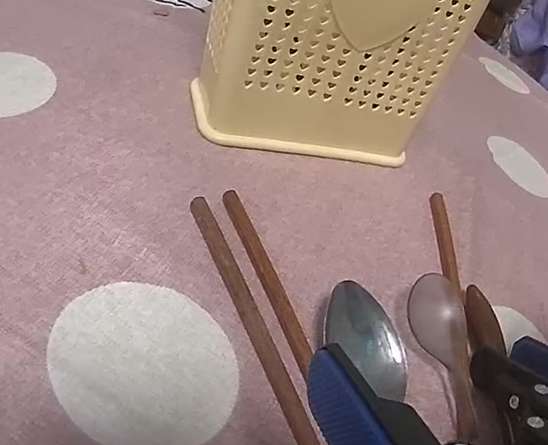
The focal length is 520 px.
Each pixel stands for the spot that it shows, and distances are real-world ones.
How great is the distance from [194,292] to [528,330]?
18.6 centimetres

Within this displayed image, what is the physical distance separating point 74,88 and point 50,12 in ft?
0.35

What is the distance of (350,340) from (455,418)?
0.212 feet

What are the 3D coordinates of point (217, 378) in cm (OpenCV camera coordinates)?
(-1.9, 5.6, 18.0)

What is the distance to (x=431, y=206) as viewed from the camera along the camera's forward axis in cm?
29.8

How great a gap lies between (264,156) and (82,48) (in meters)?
0.14

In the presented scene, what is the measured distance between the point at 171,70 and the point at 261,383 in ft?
0.68

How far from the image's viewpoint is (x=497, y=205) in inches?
12.97

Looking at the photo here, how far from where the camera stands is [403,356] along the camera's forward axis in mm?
199

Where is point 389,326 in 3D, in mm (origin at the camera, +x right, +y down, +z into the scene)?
(48, 40, 201)

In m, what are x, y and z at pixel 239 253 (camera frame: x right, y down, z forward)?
(-0.015, 0.014, 0.225)

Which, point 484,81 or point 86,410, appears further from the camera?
point 484,81

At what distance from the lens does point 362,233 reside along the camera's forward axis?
10.27 inches

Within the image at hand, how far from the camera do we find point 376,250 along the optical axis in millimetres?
257

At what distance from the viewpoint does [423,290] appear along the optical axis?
0.22 meters

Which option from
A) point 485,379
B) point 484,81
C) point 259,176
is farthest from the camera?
point 484,81

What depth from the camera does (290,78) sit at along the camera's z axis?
25.5cm

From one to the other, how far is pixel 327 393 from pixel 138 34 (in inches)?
11.82

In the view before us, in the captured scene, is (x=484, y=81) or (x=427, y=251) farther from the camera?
(x=484, y=81)

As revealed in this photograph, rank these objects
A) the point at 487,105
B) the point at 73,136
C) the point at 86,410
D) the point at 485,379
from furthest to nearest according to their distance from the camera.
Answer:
the point at 487,105 → the point at 73,136 → the point at 485,379 → the point at 86,410

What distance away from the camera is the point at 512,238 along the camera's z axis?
1.016ft

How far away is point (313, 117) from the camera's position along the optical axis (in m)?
0.28

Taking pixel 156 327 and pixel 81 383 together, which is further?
pixel 156 327
